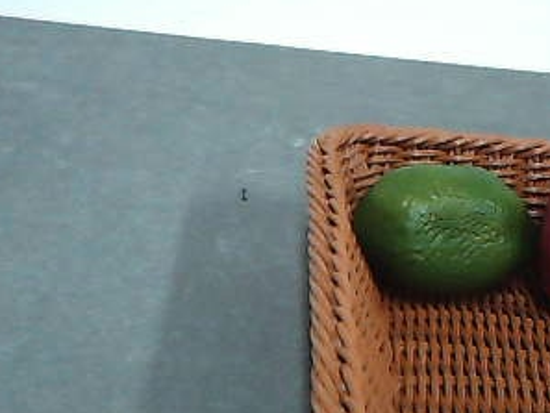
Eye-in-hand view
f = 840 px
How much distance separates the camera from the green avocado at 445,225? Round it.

0.34 m

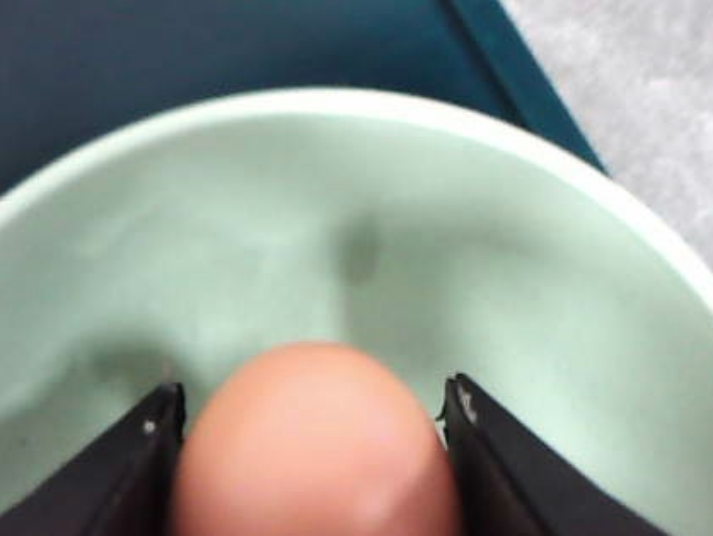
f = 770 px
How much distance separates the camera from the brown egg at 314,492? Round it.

0.10 m

